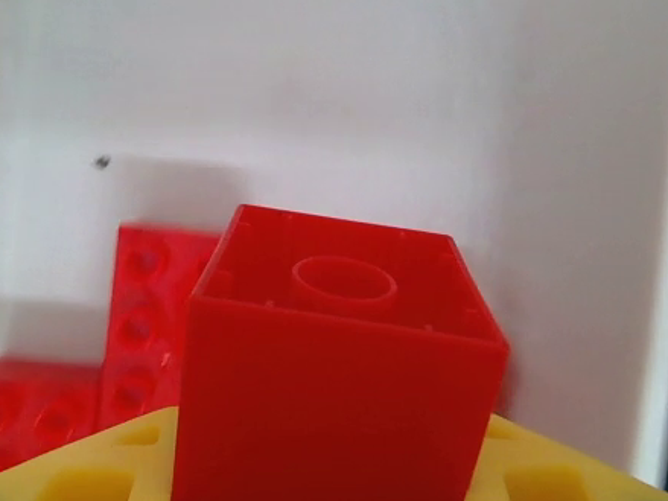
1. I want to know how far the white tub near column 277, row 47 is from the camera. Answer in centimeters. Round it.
Roughly 15 centimeters
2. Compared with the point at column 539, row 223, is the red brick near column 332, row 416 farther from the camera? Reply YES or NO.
NO
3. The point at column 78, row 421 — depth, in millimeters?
Roughly 140 millimeters
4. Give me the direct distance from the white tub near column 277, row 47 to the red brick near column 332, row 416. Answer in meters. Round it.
Roughly 0.12 meters
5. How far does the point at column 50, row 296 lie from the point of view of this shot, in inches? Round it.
Roughly 6 inches
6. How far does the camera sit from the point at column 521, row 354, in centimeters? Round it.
Roughly 15 centimeters
